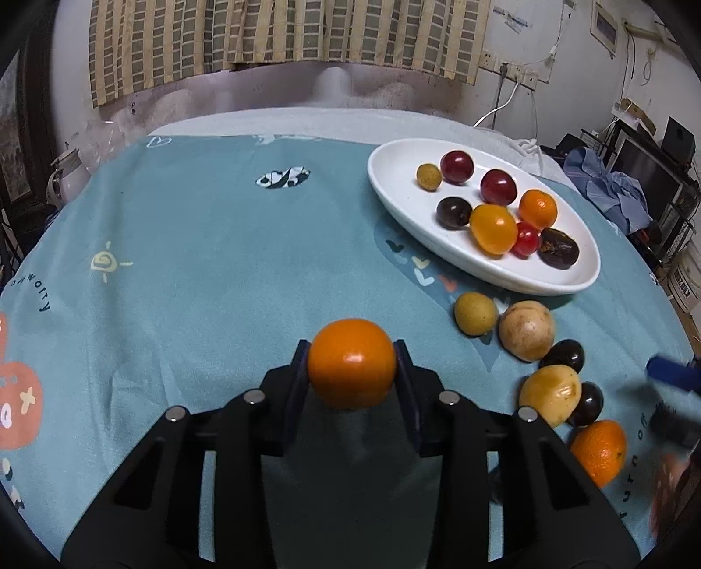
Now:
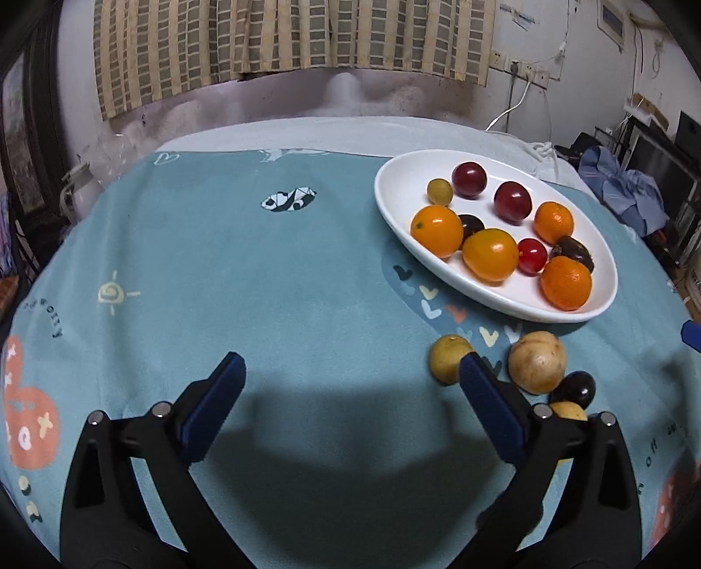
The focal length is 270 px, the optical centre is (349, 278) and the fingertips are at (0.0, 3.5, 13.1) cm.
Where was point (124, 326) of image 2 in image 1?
[115, 294]
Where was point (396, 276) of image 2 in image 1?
[388, 248]
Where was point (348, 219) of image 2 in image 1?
[342, 197]
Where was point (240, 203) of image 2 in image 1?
[234, 181]
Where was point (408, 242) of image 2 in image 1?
[402, 216]
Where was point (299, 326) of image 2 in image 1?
[296, 290]
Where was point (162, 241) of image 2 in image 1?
[156, 215]
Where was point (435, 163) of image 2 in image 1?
[425, 151]
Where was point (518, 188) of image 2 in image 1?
[504, 176]
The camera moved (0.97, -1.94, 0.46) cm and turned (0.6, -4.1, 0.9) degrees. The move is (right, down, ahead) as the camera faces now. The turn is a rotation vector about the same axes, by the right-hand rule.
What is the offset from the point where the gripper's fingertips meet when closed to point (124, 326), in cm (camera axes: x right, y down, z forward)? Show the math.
Match in image 1: (115, 294)
Lens distortion: too large to triangulate
Depth ≈ 13.6 cm
Right of the camera ≈ -15.7 cm
Down from the camera ≈ 3.4 cm
From the fingertips = (right, down, depth) - fingertips = (-15.7, 3.4, 13.6) - (0.0, 3.5, 13.1) = (-15.7, -0.1, 0.5) cm
Between the fingers? no
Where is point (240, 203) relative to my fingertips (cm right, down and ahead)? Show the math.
Match in image 1: (234, 181)
Lens distortion: too large to triangulate
Depth ≈ 24.4 cm
Right of the camera ≈ -10.8 cm
Down from the camera ≈ -7.4 cm
From the fingertips = (right, down, depth) - fingertips = (-10.8, -7.4, 24.4) - (0.0, 3.5, 13.1) = (-10.8, -10.9, 11.3) cm
Between the fingers? no
